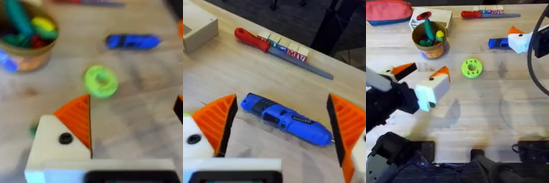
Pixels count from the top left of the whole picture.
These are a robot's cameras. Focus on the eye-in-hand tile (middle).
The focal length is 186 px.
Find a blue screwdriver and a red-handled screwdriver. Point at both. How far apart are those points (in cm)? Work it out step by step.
Blue screwdriver: at (287, 120), depth ≈ 38.1 cm
Red-handled screwdriver: at (253, 39), depth ≈ 51.5 cm
Offset in the image plane ≈ 21.9 cm
Depth offset = 51.5 − 38.1 = 13.4 cm
Distance = √(offset in the image plane² + depth offset²) = √(21.9² + 13.4²) = 25.7 cm
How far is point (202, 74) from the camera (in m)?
0.446
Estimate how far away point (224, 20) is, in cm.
56.9
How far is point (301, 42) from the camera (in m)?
1.963
